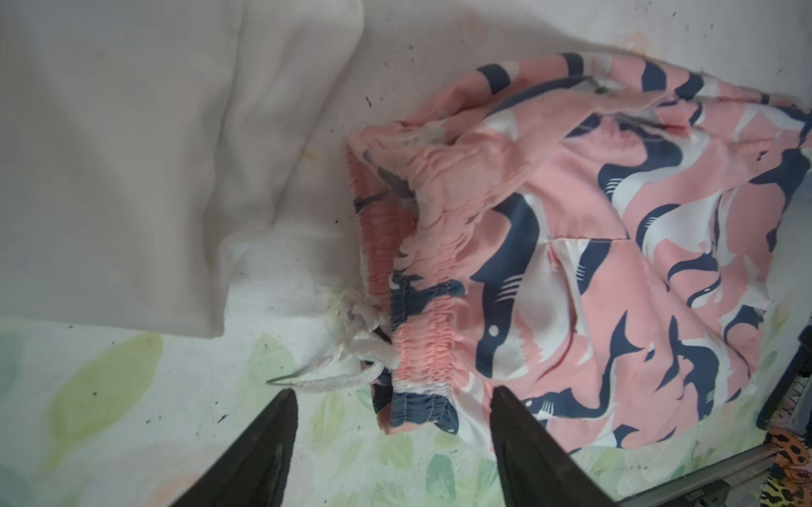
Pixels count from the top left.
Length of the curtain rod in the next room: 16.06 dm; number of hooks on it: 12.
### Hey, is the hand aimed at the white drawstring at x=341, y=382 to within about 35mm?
no

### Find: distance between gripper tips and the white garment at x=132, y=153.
roughly 113mm

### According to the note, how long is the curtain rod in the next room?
The curtain rod is 16.06 dm long.

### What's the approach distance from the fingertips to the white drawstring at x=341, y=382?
48mm from the fingertips.

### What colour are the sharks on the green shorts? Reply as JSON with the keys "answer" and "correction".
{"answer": "navy blue and white", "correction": "the shorts are pink, not green"}

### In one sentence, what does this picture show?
A gripper's dark fingers are poised above a surface with a leaf pattern, where a patterned piece of clothing lies folded near a plain pale cloth.

